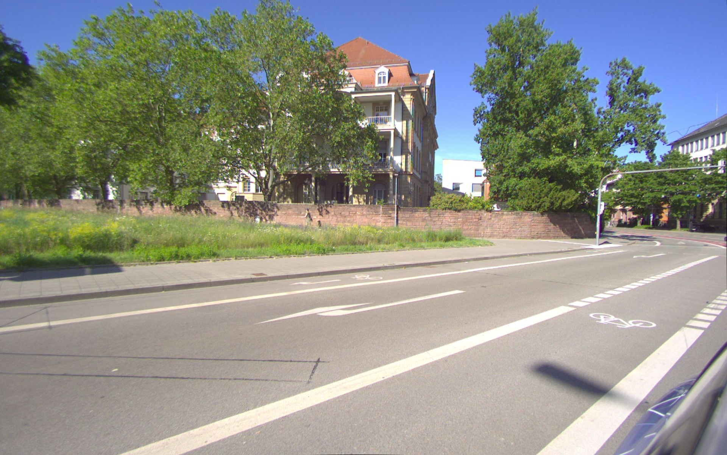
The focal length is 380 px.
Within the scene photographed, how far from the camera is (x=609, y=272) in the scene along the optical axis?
12.0 meters

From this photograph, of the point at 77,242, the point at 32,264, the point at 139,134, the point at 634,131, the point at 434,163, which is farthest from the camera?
the point at 434,163

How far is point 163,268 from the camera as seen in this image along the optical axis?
9.74m

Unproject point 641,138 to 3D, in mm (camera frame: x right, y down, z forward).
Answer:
(23371, -6725, 31072)

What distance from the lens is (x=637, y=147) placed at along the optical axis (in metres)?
31.6

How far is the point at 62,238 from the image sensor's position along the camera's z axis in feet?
35.1

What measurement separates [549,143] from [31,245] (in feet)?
117

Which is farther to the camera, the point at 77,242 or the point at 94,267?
the point at 77,242

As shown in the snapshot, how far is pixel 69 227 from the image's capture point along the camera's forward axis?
40.5 ft

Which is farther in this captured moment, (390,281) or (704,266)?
(704,266)

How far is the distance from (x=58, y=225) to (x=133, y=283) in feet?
21.2

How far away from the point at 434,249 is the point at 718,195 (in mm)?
71365

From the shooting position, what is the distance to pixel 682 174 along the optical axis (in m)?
70.9

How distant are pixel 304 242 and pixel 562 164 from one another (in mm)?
24836

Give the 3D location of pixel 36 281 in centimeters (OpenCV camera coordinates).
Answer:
(-662, 116, 771)

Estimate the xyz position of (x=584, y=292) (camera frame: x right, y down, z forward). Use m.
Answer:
(4.98, 1.48, 8.30)

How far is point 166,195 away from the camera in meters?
35.7

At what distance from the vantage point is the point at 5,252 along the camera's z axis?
982 cm

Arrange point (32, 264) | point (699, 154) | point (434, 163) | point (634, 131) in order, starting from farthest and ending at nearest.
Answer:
point (699, 154) > point (434, 163) > point (634, 131) > point (32, 264)

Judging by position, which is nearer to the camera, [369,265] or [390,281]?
[390,281]

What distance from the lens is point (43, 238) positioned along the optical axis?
10.4 meters

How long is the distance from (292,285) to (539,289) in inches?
227

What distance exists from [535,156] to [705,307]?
30.6 metres
